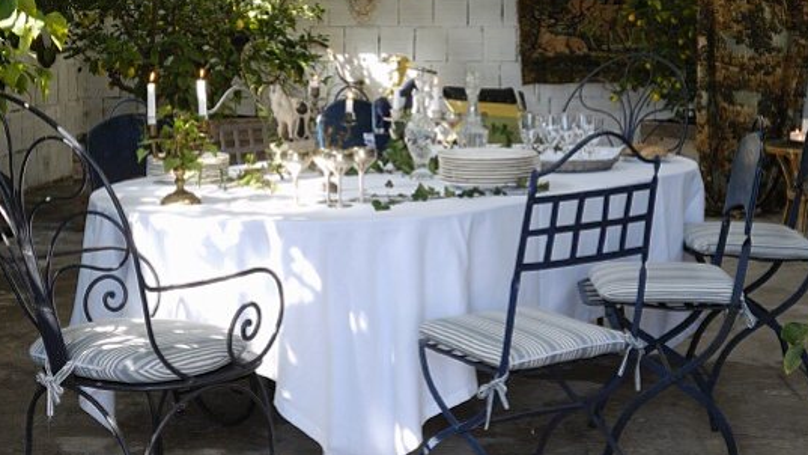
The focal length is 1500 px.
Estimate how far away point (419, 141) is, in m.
4.988
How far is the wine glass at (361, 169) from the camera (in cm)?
461.3
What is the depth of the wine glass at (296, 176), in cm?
453.1
